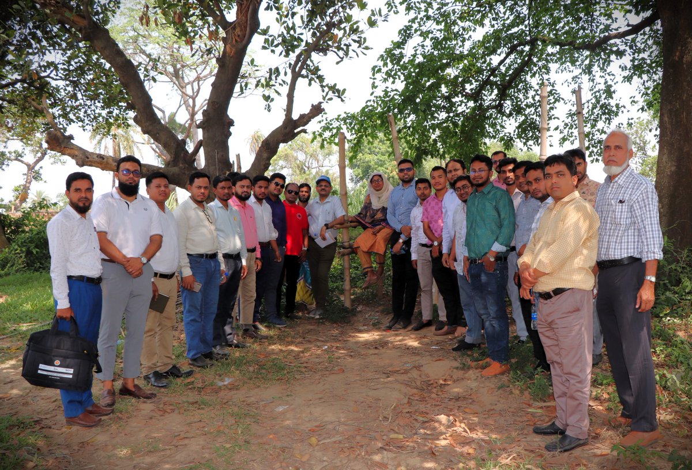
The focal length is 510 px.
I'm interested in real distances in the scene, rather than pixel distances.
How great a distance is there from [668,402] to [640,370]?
116cm

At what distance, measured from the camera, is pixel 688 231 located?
7.04 meters

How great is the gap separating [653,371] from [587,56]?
29.6 feet

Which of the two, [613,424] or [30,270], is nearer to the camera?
[613,424]

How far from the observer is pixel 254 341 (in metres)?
7.53

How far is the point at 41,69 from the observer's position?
1146cm

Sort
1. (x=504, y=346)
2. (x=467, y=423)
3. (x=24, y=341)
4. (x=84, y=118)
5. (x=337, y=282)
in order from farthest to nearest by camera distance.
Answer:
(x=84, y=118), (x=337, y=282), (x=24, y=341), (x=504, y=346), (x=467, y=423)

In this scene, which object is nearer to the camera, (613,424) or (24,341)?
(613,424)

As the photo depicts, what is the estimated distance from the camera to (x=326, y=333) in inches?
324

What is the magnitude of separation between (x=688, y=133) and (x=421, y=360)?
192 inches

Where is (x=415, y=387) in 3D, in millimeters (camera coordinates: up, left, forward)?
(-1622, -736, 5449)

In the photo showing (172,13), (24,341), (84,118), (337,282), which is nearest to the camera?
(24,341)

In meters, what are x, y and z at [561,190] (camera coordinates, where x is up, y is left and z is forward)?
(0.33, -1.61, 3.84)

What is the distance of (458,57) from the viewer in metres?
11.0

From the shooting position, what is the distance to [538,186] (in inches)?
201

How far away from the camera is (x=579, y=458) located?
3.71m

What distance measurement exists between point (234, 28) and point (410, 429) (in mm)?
7412

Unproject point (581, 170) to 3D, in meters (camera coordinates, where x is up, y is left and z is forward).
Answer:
(0.63, -2.30, 5.02)

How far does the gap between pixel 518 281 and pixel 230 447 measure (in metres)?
3.04

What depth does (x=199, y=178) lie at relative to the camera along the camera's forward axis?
620cm

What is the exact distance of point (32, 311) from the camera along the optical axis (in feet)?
32.3

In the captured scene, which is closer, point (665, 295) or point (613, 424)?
point (613, 424)

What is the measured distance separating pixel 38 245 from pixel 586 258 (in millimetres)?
16895
